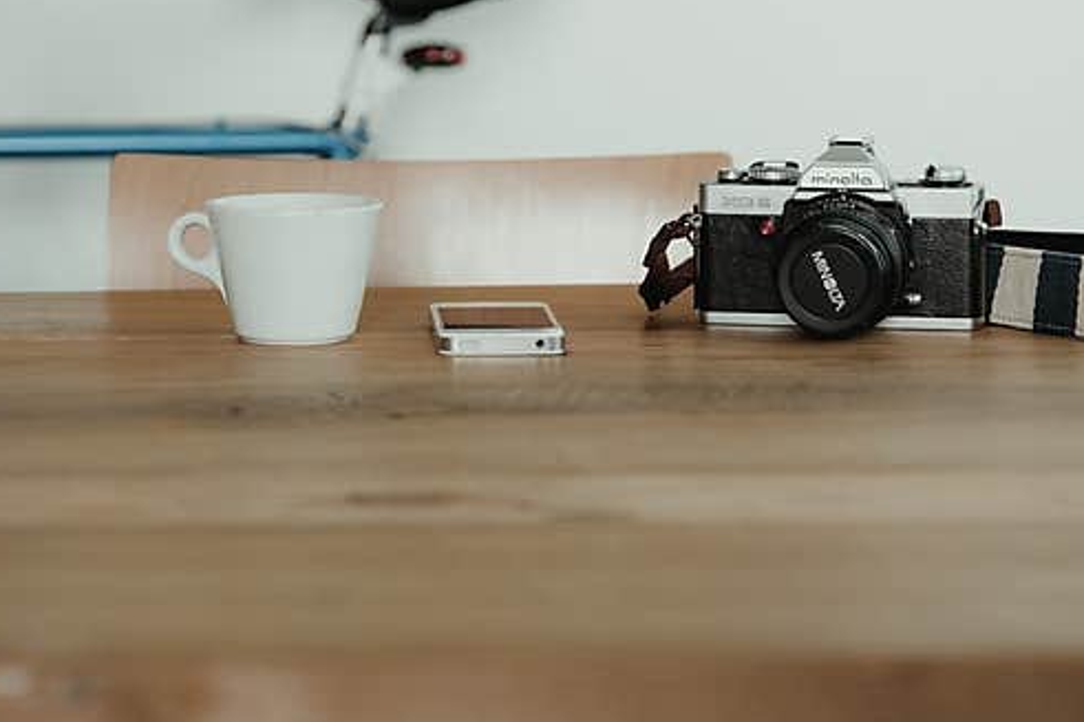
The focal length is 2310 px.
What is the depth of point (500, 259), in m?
1.483
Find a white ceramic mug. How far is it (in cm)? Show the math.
Location: (285, 261)
Opposite edges: (171, 241), (367, 274)
Size in the image = √((367 − 171)² + (274 − 241)²) = 199 px
Physical size ≈ 9.3 cm
Depth = focal length × physical size ÷ size in the image = 2310 × 9.3 ÷ 199 = 108.0 cm
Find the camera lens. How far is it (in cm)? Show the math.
Location: (842, 266)
Opposite edges: (815, 334), (864, 202)
Size in the image = √((864 − 815)² + (334 − 202)²) = 141 px
Physical size ≈ 6.6 cm
Depth = focal length × physical size ÷ size in the image = 2310 × 6.6 ÷ 141 = 108.1 cm
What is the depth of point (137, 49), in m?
2.248
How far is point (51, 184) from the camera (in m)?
2.260
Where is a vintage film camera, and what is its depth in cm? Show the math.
Location: (831, 246)
Opposite edges: (650, 250), (981, 241)
Size in the image = √((981 − 650)² + (250 − 241)²) = 331 px
Physical size ≈ 15.8 cm
Depth = focal length × physical size ÷ size in the image = 2310 × 15.8 ÷ 331 = 110.3 cm
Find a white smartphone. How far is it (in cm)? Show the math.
Location: (497, 327)
Opposite edges: (433, 323), (566, 334)
Size in the image = √((566 − 433)² + (334 − 323)²) = 133 px
Physical size ≈ 6.1 cm
Depth = focal length × physical size ÷ size in the image = 2310 × 6.1 ÷ 133 = 105.9 cm
